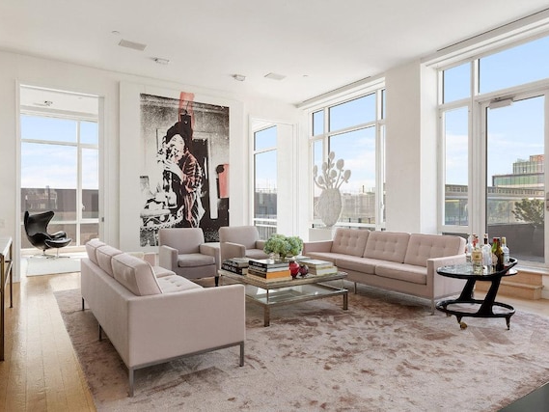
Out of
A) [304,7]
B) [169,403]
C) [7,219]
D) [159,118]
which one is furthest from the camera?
[159,118]

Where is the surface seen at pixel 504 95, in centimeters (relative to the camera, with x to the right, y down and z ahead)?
(321, -155, 555)

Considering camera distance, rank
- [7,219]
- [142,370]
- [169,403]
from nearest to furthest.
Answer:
[169,403], [142,370], [7,219]

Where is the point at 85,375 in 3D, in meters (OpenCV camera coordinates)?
(-1.30, 1.17, 2.73)

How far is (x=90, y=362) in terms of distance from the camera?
9.69 feet

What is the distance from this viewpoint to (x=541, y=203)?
5210 mm

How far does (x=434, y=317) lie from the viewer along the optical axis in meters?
4.10

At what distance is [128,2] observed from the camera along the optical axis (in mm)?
4447

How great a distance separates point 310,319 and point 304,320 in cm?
7

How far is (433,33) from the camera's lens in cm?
528

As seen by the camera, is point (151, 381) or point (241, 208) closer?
point (151, 381)

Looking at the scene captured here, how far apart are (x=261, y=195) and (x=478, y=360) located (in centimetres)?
688

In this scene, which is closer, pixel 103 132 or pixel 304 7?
pixel 304 7

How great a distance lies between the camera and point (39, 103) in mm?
8850

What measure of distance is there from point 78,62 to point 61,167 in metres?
4.11

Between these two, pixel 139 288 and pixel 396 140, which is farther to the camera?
pixel 396 140

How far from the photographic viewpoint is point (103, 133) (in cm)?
671

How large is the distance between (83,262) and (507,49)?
5986 mm

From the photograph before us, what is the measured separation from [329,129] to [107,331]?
676cm

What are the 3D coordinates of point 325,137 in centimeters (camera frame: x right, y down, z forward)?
(112, -150, 870)

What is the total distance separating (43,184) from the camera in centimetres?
940

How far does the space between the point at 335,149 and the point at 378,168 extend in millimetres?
1399

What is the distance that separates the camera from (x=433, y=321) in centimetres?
397
